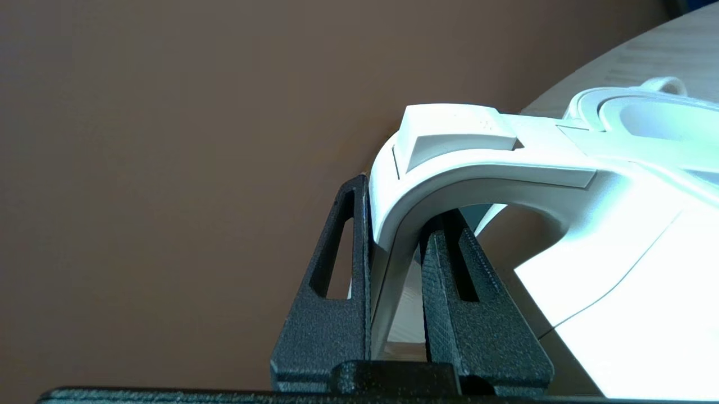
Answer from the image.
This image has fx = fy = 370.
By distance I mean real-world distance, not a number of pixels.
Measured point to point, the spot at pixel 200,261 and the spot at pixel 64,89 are 24.7 cm apart.
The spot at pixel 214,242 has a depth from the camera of 49.6 cm.
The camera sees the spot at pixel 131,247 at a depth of 45.5 cm.
